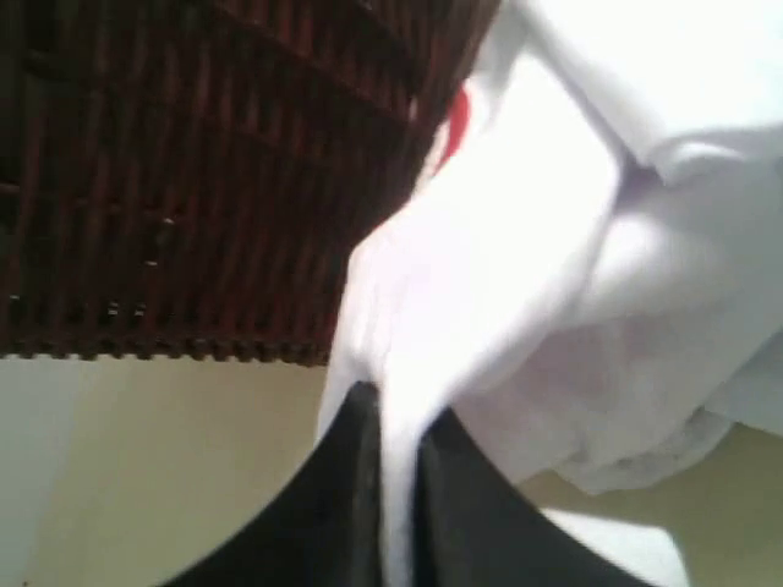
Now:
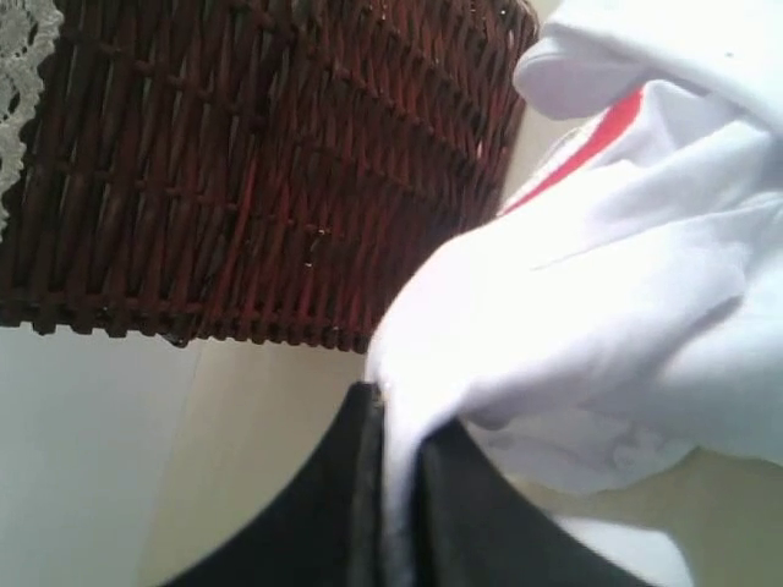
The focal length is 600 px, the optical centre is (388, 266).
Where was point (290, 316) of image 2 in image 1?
[126, 329]
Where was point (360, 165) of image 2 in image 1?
[226, 127]
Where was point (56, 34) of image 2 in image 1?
out of view
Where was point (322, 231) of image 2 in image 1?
[169, 220]
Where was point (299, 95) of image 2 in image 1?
[109, 24]
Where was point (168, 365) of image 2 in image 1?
hidden
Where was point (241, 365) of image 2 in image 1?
hidden
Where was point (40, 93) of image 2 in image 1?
out of view
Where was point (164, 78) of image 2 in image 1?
out of view
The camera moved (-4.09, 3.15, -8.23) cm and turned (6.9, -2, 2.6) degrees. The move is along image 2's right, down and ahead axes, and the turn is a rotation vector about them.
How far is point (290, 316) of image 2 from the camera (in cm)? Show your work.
In image 1: (126, 329)
Lens distortion: small
Without the rotation = (126, 329) rotated by (-6.9, 2, -2.6) degrees = (150, 413)
Parallax in x = 150 - 290 = -140 px
Pixels from centre = 150 - 388 = -238 px
Depth = (focal length · move right - pixels from centre · move ahead) / parallax = (600 · (-4.09) - (-238) · (-8.23)) / (-140) = (-2454 - 1958.74) / (-140) = -4412.74 / (-140) = 31.5 cm
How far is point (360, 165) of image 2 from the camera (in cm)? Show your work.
In image 1: (226, 127)
Lens distortion: small
Without the rotation = (226, 127) rotated by (-6.9, 2, -2.6) degrees = (247, 209)
Parallax in x = 247 - 360 = -113 px
Pixels from centre = 247 - 388 = -141 px
Depth = (focal length · move right - pixels from centre · move ahead) / parallax = (600 · (-4.09) - (-141) · (-8.23)) / (-113) = (-2454 - 1160.43) / (-113) = -3614.43 / (-113) = 32.0 cm
